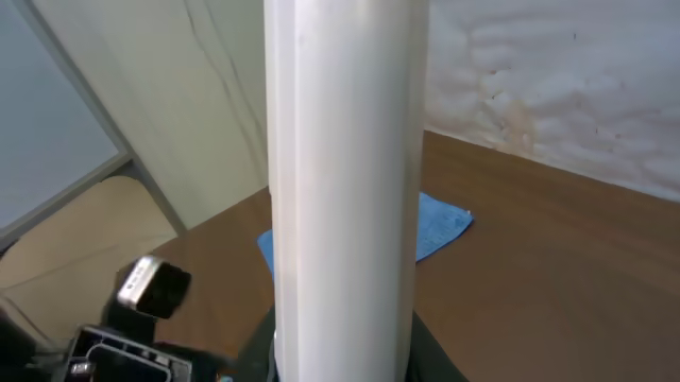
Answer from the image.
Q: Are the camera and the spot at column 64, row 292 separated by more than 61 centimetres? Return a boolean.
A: true
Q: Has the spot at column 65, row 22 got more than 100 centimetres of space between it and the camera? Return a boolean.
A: true
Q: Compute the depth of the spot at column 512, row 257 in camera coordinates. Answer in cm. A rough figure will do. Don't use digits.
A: forty-seven centimetres
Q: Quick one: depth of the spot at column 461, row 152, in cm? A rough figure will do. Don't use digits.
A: seventy-four centimetres
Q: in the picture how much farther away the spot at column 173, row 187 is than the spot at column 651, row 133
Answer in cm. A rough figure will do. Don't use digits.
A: one hundred twelve centimetres
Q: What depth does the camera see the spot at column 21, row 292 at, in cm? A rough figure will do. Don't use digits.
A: one hundred nineteen centimetres
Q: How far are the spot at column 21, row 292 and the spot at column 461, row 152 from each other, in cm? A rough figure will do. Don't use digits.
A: one hundred forty-nine centimetres
